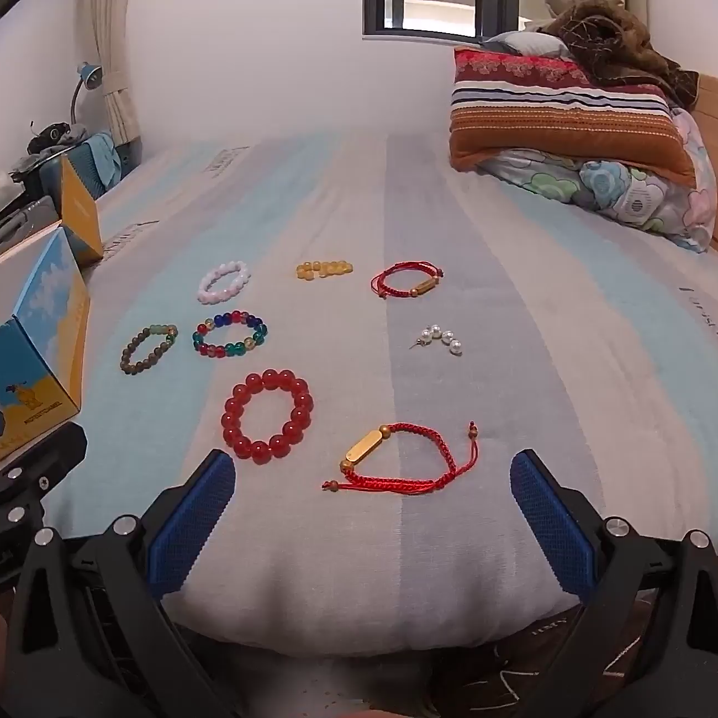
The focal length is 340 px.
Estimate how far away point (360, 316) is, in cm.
30.9
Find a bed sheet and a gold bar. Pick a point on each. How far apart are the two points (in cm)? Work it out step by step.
Bed sheet: at (654, 377), depth: about 25.7 cm
Gold bar: at (372, 437), depth: about 21.7 cm
Offset across the image: about 28.3 cm
Depth offset = 25.7 - 21.7 = 4.0 cm
Total distance = sqrt(offset across the image^2 + depth offset^2) = sqrt(28.3^2 + 4.0^2) = 28.6 cm
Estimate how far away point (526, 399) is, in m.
0.245
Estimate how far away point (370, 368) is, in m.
0.266
